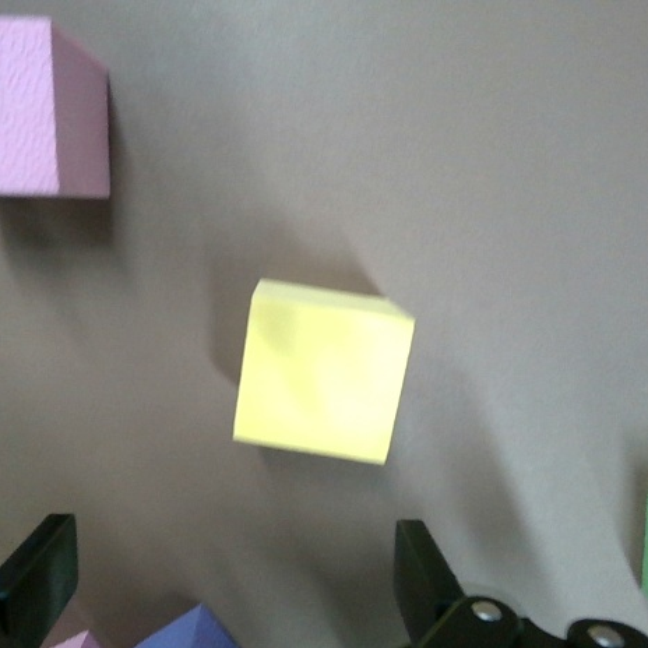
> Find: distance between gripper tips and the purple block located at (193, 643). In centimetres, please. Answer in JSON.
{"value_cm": 14.8}
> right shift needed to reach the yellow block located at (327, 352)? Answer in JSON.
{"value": true}
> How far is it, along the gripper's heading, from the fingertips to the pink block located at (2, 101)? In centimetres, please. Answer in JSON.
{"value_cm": 4.2}
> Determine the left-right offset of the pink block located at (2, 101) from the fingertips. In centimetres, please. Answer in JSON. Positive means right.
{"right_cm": -8.7}
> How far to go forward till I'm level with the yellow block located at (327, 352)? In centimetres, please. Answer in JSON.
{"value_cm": 5.2}
